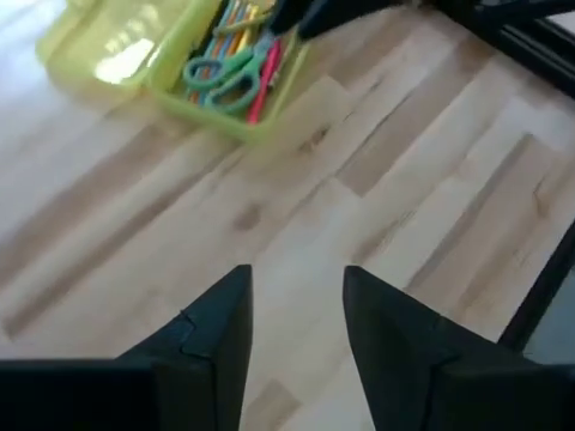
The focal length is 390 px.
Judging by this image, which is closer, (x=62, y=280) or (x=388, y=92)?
(x=62, y=280)

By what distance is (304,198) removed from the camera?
401 millimetres

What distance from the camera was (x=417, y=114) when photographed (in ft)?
1.508

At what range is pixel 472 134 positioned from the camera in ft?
1.501

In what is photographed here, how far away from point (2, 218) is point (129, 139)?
142mm

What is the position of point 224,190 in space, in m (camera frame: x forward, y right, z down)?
(0.393, -0.064, -0.025)

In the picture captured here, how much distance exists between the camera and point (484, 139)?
0.457m

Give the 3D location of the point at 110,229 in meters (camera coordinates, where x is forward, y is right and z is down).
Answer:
(0.363, -0.170, 0.013)

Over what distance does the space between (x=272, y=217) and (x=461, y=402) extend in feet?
1.108

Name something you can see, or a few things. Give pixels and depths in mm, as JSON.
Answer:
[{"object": "box", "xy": [169, 82], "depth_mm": 425}, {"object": "red-pink marker", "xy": [266, 76], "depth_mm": 436}]

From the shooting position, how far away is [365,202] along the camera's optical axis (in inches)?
16.04

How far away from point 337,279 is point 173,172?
196 mm

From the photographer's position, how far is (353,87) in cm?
46.3

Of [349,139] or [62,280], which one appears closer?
[62,280]

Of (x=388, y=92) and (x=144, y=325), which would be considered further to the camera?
(x=388, y=92)

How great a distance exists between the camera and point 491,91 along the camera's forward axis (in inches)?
19.16

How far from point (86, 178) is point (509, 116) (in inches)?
19.03

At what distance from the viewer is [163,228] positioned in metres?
0.370
